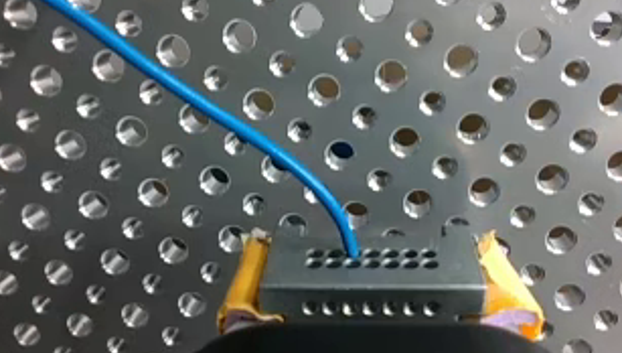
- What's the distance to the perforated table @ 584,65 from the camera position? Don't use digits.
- Seventeen centimetres
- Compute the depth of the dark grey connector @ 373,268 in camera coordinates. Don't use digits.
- Eleven centimetres
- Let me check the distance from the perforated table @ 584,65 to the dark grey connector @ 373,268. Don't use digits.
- Ten centimetres
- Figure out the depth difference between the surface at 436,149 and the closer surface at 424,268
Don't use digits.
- Seven centimetres
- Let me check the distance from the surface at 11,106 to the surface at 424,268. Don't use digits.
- Fourteen centimetres
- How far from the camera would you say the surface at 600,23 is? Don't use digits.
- Seventeen centimetres
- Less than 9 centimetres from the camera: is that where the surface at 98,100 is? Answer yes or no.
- No
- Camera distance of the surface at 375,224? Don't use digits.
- Nineteen centimetres
